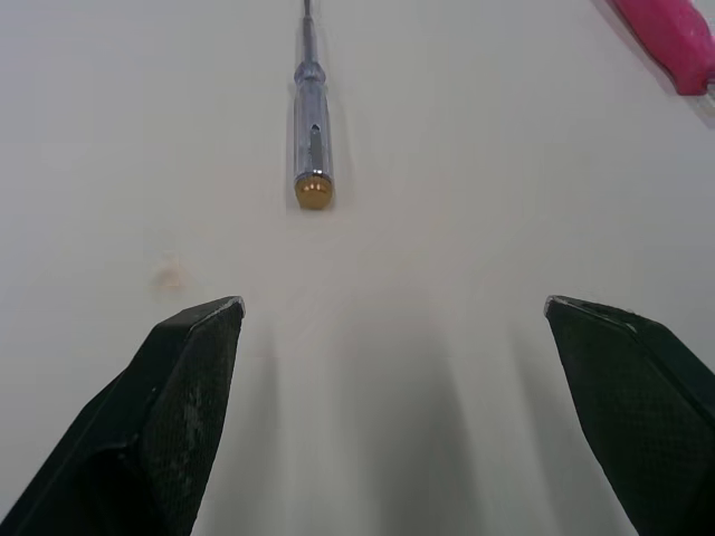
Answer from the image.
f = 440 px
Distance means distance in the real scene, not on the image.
1. Calculate the distance from the spot at (313, 306) to the spot at (210, 410).
Around 2.2 inches
2. Q: distance between the spot at (344, 17) and the spot at (180, 519)?
Around 8.3 inches
3. Guess how far the spot at (342, 348) is from the lens.
Around 5.0 inches
4. nearer the camera? the spot at (210, 410) or the spot at (499, 395)
The spot at (210, 410)
5. Does the gap between the lens and the spot at (689, 375) exceed 1.4 inches? Answer yes or no.
Yes
